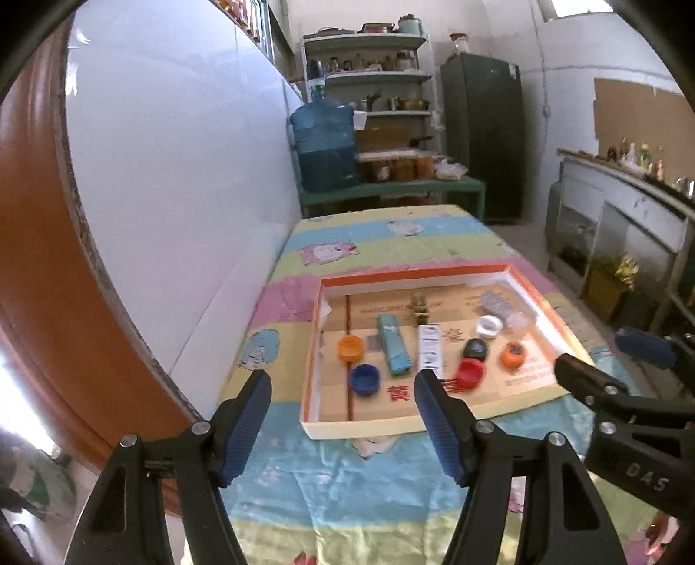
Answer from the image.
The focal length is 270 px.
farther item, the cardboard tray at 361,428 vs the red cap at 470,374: The red cap.
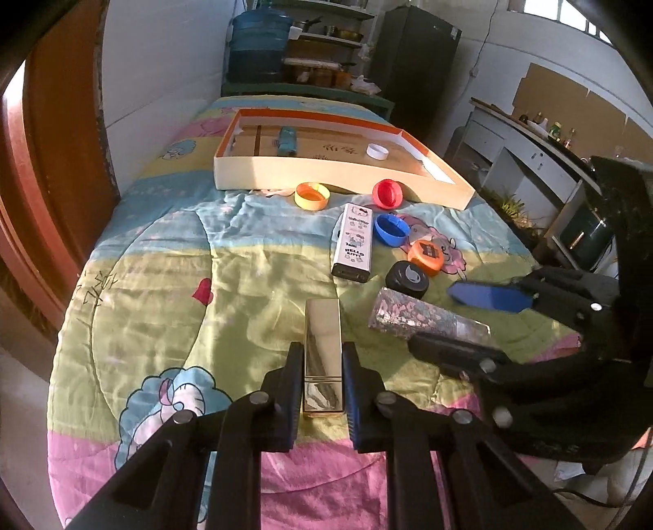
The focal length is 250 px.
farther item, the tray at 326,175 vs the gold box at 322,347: The tray.
